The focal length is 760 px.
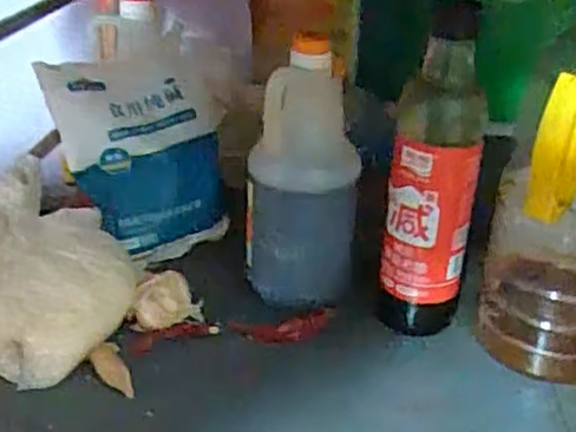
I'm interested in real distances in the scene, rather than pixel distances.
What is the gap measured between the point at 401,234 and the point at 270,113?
0.13 meters

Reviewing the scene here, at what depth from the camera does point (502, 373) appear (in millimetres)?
554

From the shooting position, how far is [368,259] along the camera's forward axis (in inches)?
22.91

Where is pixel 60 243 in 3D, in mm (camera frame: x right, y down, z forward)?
(-160, 19, 543)

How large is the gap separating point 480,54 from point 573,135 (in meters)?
0.08

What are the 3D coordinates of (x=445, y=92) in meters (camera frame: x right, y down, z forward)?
(0.110, -0.086, 0.524)

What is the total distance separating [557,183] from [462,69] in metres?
0.10

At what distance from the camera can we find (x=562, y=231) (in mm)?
505

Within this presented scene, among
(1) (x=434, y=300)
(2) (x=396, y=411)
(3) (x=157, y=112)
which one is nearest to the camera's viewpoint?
(2) (x=396, y=411)

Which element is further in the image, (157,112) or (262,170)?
(157,112)

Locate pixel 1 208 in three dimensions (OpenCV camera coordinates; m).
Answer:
(-0.193, -0.005, 0.521)

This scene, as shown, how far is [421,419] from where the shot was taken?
0.51 m

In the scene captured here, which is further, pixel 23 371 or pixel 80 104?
pixel 80 104

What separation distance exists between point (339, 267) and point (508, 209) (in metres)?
0.14

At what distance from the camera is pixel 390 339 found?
583mm

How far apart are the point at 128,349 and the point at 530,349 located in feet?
0.96

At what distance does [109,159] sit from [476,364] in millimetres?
330

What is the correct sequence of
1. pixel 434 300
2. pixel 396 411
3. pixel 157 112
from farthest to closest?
pixel 157 112, pixel 434 300, pixel 396 411

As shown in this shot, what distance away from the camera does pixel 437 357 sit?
1.863 feet

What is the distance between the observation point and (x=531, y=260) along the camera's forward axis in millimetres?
526

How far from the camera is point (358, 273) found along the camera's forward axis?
1.927 ft

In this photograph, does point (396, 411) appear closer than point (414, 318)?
Yes

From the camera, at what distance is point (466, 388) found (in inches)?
21.25
